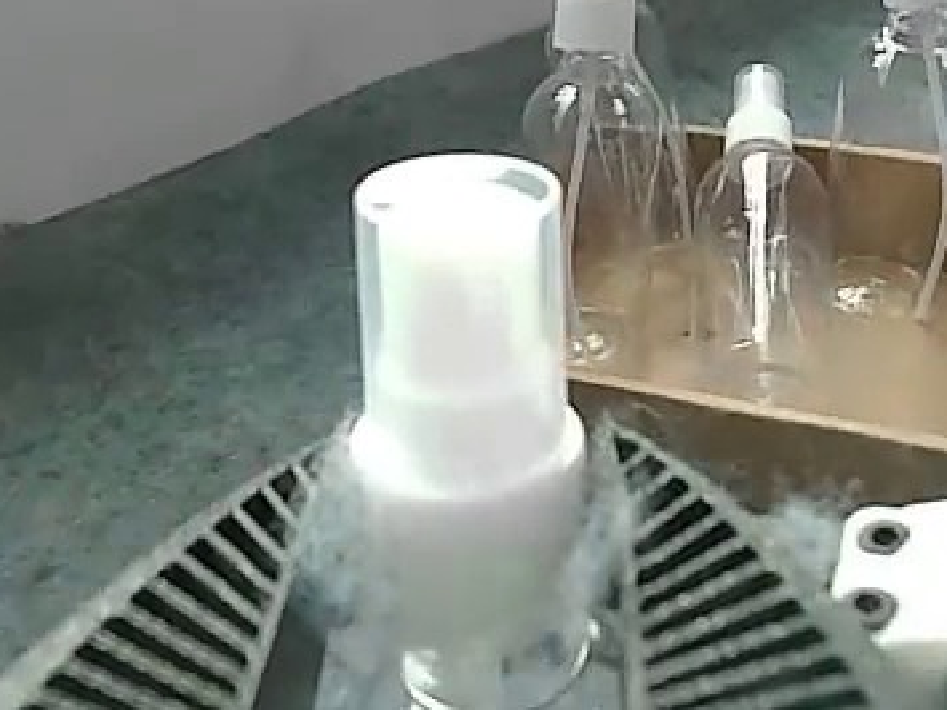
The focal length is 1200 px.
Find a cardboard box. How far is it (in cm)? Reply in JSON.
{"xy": [924, 409], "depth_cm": 38.1}
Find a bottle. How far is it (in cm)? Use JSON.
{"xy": [764, 220], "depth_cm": 41.1}
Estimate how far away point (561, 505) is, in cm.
11.1
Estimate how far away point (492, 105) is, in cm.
61.0
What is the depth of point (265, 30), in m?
0.535
